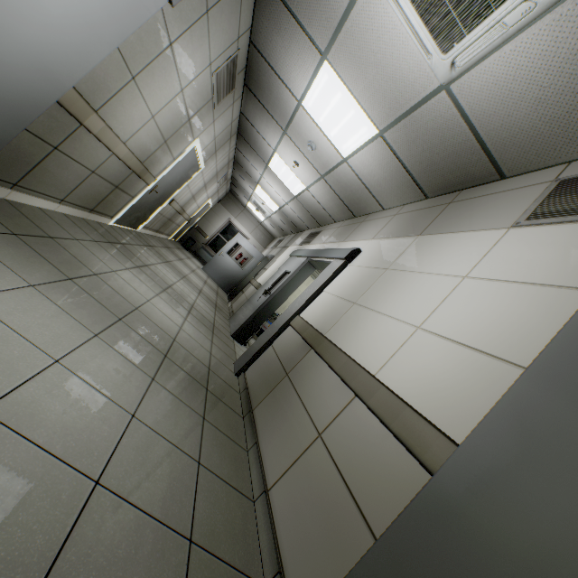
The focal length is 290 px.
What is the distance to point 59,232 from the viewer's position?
2.99 metres

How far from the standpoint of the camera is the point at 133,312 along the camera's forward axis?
2848 mm

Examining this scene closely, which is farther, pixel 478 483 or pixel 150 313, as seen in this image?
pixel 150 313

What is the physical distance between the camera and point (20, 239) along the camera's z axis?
7.41ft

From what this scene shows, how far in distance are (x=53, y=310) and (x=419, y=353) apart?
7.78 ft

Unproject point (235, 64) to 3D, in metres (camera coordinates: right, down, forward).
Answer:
(-0.76, -3.16, 4.07)

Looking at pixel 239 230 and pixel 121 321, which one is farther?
pixel 239 230

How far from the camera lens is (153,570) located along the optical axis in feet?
3.56

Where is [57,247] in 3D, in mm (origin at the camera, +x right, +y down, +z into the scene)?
(-2137, -379, 2666)

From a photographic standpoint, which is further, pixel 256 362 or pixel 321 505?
pixel 256 362

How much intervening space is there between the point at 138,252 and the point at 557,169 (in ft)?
18.2

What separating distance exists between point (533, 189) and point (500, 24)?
3.70 feet

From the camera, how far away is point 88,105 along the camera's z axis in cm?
249

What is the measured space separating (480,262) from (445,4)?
1.73 m

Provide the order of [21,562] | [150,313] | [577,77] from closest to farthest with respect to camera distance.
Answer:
[21,562] < [577,77] < [150,313]

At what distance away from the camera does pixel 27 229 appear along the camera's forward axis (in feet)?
8.16

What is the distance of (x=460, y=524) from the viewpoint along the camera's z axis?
1011 mm

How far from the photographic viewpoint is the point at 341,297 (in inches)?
131

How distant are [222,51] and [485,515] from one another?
187 inches

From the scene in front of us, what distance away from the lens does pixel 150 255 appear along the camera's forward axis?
5.74 metres

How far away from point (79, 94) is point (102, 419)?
2.49m

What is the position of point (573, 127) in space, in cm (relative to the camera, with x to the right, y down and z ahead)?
(193, -109, 196)

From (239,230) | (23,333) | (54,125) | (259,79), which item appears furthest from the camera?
(239,230)
